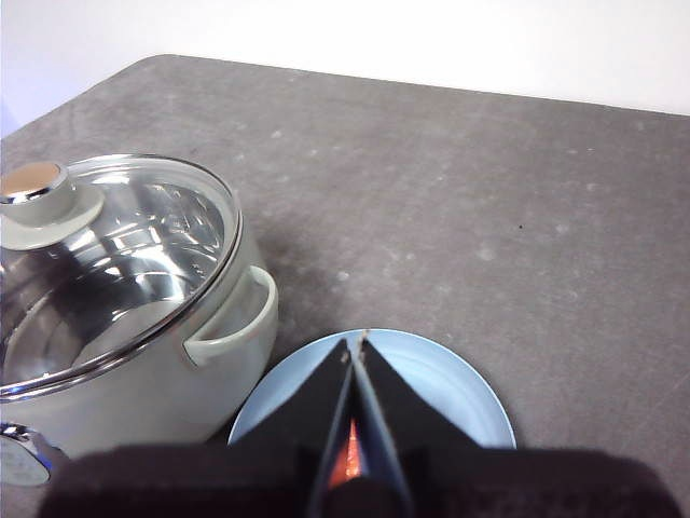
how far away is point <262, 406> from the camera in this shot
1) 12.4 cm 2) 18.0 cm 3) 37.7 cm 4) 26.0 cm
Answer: 3)
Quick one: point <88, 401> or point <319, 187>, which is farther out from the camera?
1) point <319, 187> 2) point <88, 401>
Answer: 1)
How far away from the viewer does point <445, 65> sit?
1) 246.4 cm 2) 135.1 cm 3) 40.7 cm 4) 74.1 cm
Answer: 4)
